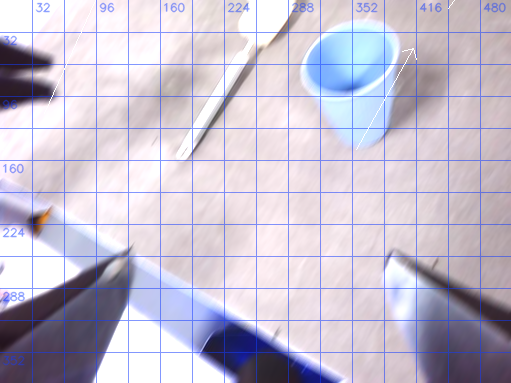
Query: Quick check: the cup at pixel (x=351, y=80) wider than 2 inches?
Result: Yes.
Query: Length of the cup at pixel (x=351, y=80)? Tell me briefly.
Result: At full length, the cup at pixel (x=351, y=80) measures close to 4.5 inches.
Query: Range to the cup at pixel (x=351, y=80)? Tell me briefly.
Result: Measured from the camera, the cup at pixel (x=351, y=80) is 15.1 inches away.
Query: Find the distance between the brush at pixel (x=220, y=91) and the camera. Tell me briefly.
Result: The brush at pixel (x=220, y=91) lies at roughly 19.4 inches from the camera.
